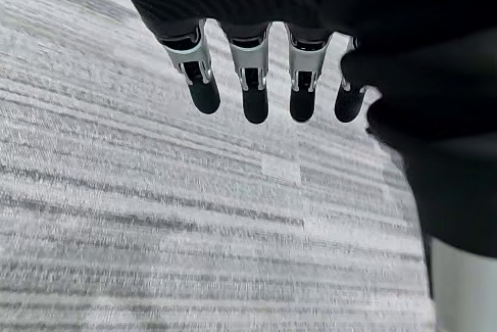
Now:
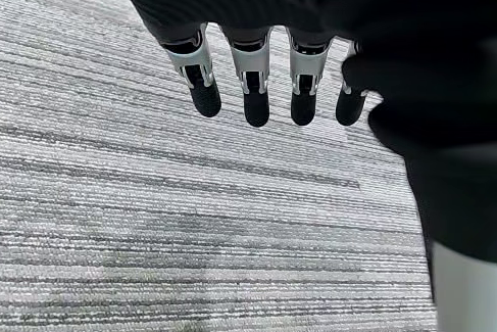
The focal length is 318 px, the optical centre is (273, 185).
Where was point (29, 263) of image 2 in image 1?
[12, 292]
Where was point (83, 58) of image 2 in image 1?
[68, 95]
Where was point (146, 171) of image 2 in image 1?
[118, 209]
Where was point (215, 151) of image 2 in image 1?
[181, 191]
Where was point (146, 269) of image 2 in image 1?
[110, 299]
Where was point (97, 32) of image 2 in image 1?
[83, 67]
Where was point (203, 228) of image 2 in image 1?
[162, 263]
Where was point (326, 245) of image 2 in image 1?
[266, 279]
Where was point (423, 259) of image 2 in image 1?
[345, 293]
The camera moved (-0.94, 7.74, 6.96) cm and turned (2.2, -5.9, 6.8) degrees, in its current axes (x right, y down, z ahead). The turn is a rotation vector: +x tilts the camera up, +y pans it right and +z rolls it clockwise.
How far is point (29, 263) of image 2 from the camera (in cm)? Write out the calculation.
In image 1: (12, 292)
Lens distortion: small
With the camera's turn undone = (12, 292) rotated by (-2.2, 5.9, -6.8) degrees = (73, 324)
Shift in y = 324 − 263 = 61 px
Pixels from centre = 324 − 185 = 139 px
Depth = (focal length × move down − pixels from centre × move ahead) ÷ shift = (318 × 7.74 − 139 × 6.96) ÷ 61 = (2461.32 − 967.44) ÷ 61 = 1493.88 ÷ 61 = 24.5 cm
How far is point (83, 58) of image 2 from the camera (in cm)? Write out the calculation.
In image 1: (68, 95)
Lens distortion: small
With the camera's turn undone = (68, 95) rotated by (-2.2, 5.9, -6.8) degrees = (105, 134)
Shift in y = 134 − 58 = 76 px
Pixels from centre = 134 − 185 = -51 px
Depth = (focal length × move down − pixels from centre × move ahead) ÷ shift = (318 × 7.74 − (-51) × 6.96) ÷ 76 = (2461.32 − (-354.96)) ÷ 76 = 2816.28 ÷ 76 = 37.1 cm
